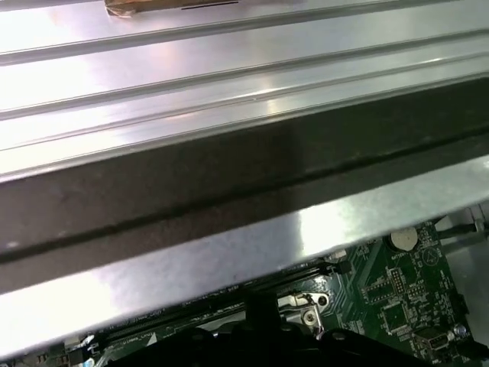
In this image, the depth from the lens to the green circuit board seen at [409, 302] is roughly 19.9 cm.
